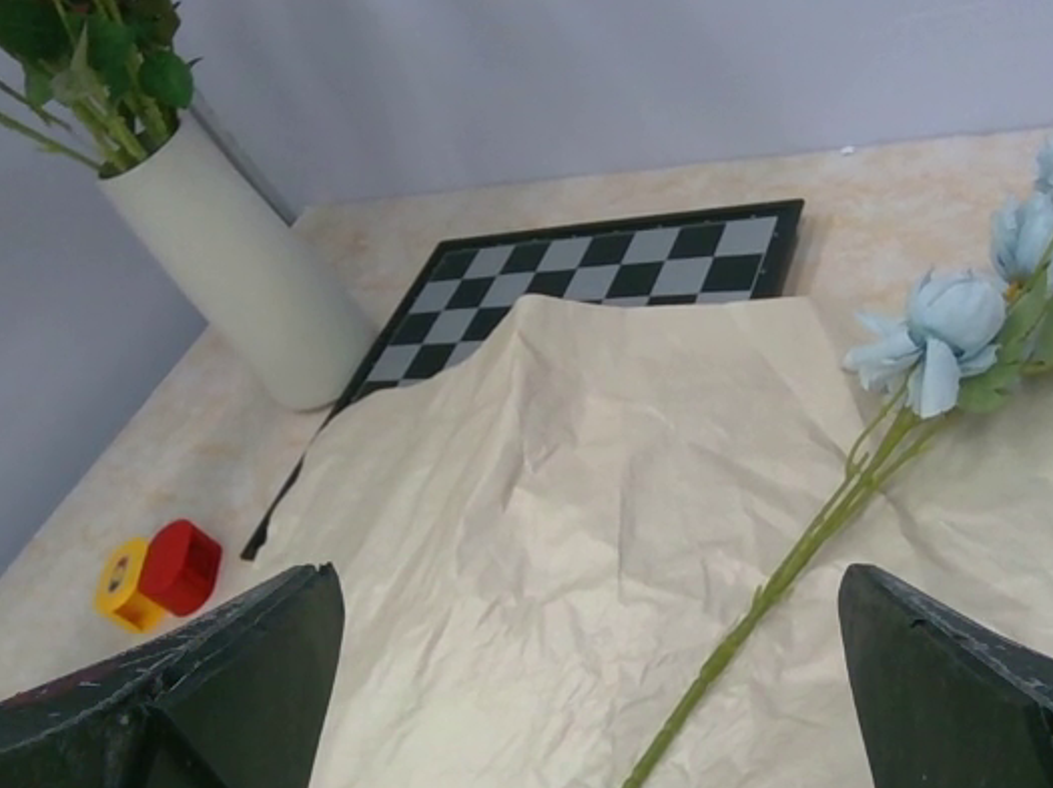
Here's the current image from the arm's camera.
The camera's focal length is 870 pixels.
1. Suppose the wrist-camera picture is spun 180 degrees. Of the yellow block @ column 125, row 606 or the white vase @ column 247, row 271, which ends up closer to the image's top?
the yellow block
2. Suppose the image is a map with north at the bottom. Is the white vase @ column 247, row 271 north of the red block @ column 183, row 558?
no
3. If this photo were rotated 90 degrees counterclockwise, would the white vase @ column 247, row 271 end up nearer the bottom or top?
bottom
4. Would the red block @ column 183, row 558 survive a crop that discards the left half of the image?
no
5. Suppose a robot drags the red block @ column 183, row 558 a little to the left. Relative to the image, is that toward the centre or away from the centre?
away from the centre
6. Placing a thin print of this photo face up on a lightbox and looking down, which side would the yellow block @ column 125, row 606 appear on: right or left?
left
